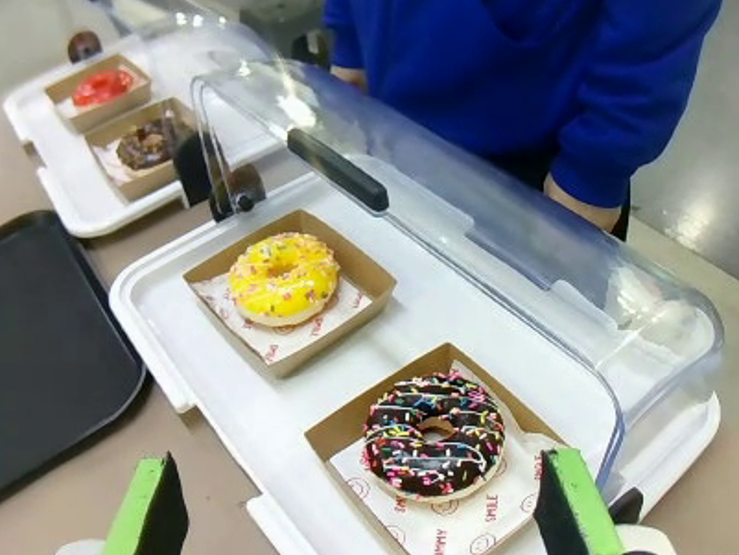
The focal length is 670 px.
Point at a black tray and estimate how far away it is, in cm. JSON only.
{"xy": [6, 362], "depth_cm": 54.0}
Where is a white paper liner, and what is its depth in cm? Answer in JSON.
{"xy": [445, 537], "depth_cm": 40.4}
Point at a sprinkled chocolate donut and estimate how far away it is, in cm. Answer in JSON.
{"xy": [457, 463], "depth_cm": 41.1}
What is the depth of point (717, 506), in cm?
41.0
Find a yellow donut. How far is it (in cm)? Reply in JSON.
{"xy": [284, 275], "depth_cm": 55.3}
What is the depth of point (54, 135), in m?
0.815
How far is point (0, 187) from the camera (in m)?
0.750
